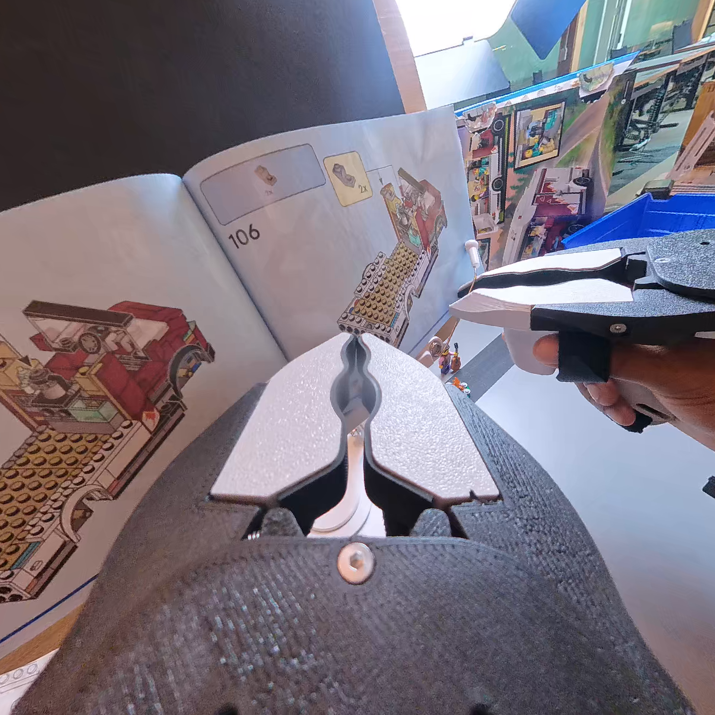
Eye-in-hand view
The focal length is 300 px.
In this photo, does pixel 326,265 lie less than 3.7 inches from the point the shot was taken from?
Nope

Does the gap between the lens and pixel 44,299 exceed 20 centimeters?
Nope

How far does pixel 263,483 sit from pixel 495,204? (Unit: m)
About 0.48 meters

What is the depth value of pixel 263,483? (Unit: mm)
About 66 millimeters

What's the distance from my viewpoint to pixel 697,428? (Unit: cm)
About 16 centimeters

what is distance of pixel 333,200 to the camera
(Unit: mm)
About 146 millimeters

